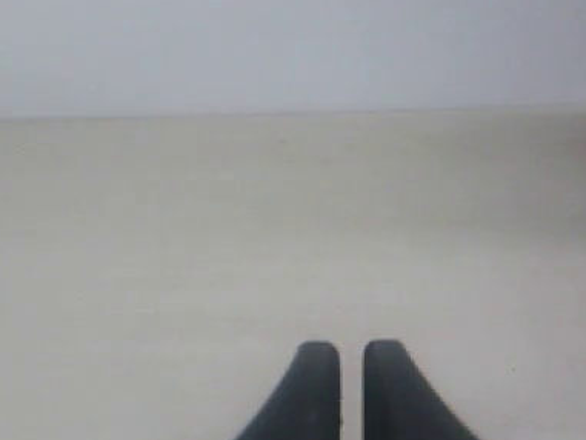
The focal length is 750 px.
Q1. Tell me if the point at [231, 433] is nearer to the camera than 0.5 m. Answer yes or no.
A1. yes

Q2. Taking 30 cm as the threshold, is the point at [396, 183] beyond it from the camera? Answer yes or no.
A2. yes

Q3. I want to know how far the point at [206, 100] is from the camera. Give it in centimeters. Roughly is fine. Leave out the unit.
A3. 70

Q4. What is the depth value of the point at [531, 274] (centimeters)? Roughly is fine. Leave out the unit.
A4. 45

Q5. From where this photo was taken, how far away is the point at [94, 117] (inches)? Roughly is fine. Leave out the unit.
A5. 28

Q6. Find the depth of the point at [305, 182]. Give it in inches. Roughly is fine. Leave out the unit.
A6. 23

